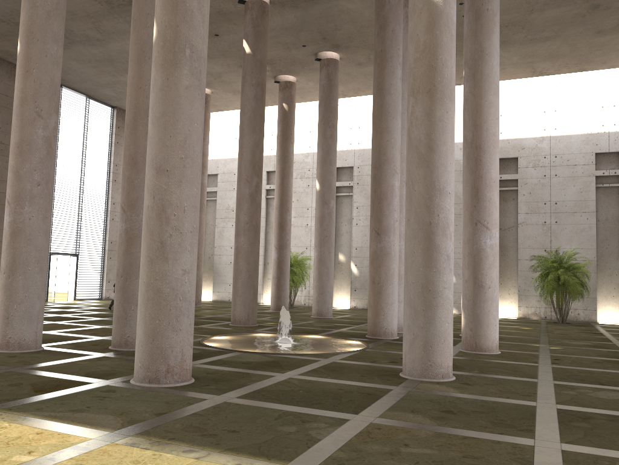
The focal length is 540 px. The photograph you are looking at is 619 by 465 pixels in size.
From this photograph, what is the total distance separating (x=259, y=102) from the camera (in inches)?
664

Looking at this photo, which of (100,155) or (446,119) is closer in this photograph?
(446,119)

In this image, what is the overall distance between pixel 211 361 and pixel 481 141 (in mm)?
7579

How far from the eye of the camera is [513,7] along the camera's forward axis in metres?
17.5

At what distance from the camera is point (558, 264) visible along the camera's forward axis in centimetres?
2183

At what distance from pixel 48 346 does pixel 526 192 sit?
2085 cm

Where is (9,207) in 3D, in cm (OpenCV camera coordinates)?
(-562, -47, 1006)

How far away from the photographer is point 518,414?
6.38 meters

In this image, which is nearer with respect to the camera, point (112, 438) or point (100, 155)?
point (112, 438)

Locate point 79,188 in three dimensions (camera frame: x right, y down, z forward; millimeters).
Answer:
(-11740, -2237, 27363)

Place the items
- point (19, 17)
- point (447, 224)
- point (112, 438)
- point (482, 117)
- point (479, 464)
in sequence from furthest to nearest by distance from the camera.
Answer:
point (19, 17), point (482, 117), point (447, 224), point (112, 438), point (479, 464)

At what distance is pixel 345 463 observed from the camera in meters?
4.50

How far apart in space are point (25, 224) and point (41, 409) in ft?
17.1

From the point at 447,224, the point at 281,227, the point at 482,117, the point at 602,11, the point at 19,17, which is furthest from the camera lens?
the point at 281,227

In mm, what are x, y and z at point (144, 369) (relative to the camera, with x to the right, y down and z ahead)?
(-2264, 1867, 7341)

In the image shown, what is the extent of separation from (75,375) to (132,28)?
282 inches

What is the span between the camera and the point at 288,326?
12.6 meters

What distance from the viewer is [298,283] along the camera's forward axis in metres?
26.3

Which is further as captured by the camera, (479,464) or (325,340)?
(325,340)

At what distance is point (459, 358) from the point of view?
10.9m

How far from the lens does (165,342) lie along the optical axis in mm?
7350

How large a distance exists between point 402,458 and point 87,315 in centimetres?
1616

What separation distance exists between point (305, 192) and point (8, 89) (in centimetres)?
1462
